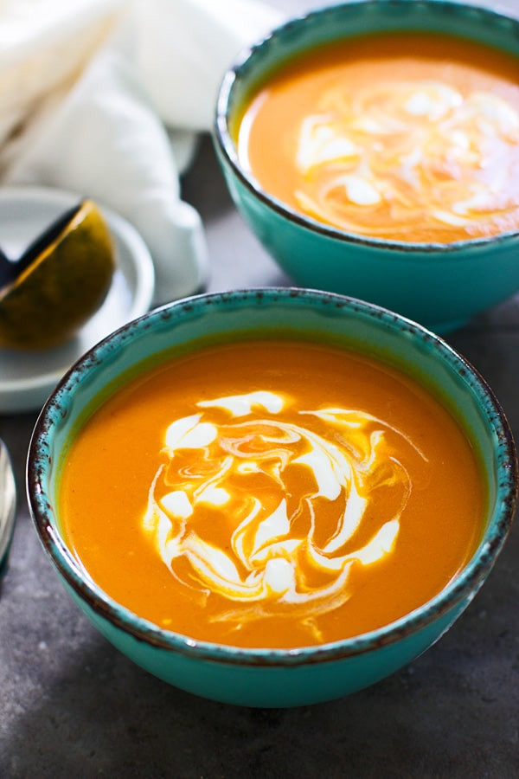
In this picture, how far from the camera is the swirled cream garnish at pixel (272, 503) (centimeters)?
Roughly 47.9 cm.
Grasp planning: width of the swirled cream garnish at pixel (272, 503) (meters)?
Roughly 0.083 m.
